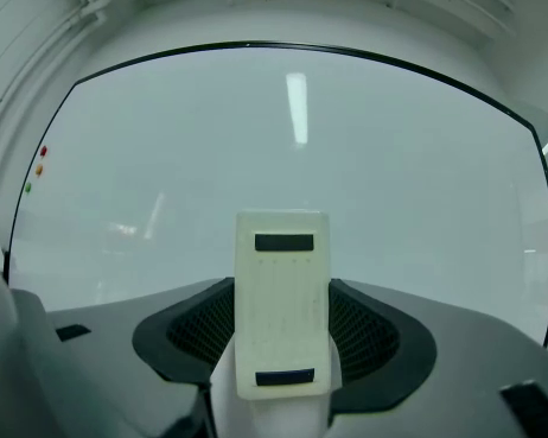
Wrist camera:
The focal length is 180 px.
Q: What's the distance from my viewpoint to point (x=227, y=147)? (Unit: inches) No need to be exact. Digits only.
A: 7
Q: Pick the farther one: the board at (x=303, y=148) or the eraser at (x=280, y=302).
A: board
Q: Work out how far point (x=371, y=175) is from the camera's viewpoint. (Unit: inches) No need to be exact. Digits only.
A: 6
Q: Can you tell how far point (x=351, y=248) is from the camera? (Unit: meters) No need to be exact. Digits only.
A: 0.14
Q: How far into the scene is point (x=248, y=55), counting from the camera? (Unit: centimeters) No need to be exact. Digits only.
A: 19
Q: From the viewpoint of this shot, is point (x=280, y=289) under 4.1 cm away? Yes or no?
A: No.
